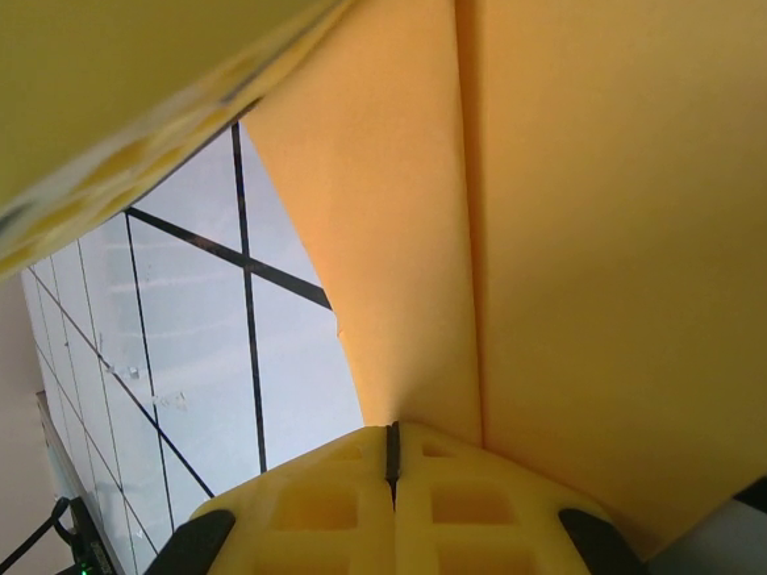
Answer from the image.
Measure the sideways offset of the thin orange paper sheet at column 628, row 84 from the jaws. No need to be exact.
1 in right
